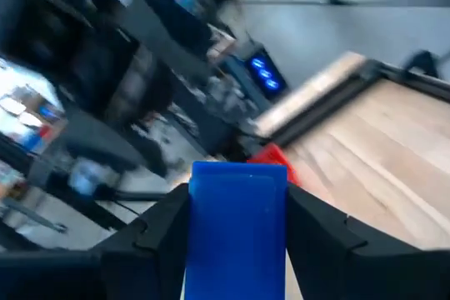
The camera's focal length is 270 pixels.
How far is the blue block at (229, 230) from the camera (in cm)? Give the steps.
Actual size ≈ 3.2 cm
Opposite edges: (189, 230), (284, 232)
Apparent size = √((284 - 189)² + (232 - 230)²) = 95 px
Depth = focal length · actual size / apparent size = 270 · 3.2 / 95 = 9.1 cm
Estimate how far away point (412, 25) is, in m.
1.999
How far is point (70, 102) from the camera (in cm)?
17.8
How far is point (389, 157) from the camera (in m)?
0.449
